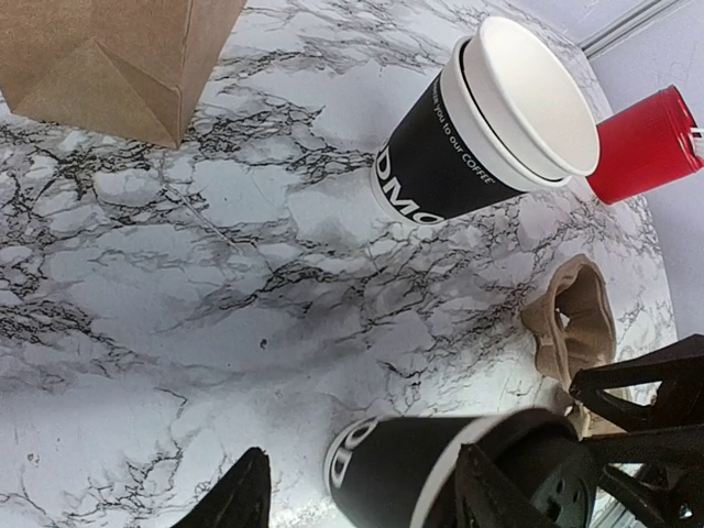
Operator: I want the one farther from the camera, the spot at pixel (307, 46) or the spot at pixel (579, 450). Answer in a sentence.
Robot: I think the spot at pixel (307, 46).
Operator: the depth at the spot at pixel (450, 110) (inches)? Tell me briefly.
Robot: 6.1 inches from the camera.
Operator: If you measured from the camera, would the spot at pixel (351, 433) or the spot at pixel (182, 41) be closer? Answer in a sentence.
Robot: The spot at pixel (182, 41) sits closer.
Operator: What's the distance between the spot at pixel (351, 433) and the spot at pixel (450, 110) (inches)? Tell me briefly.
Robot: Best guess: 6.7 inches.
